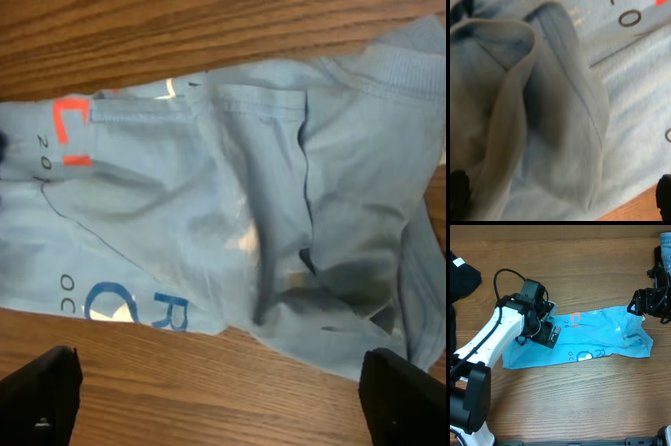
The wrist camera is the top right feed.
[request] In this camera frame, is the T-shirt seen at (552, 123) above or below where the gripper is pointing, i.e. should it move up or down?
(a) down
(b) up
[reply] (b)
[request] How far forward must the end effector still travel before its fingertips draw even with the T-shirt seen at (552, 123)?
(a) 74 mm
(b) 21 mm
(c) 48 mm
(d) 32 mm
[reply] (d)
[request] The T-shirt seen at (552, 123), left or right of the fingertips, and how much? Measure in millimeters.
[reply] left 6 mm
